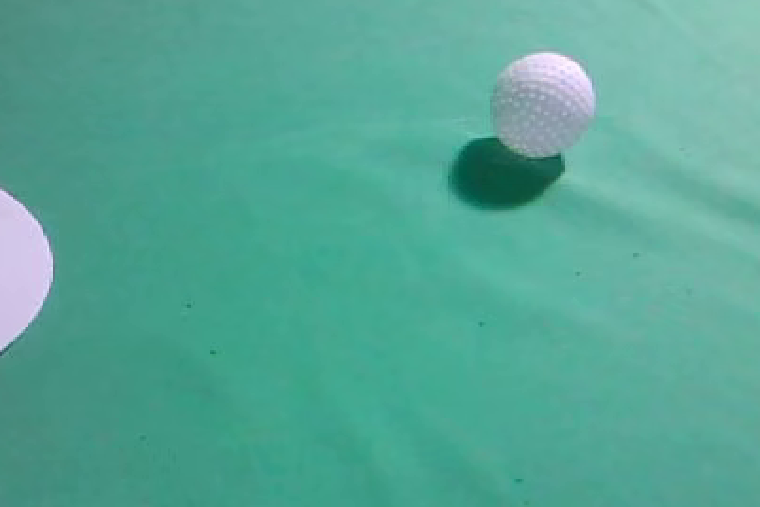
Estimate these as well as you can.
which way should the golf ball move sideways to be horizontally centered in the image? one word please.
left
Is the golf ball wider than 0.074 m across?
no
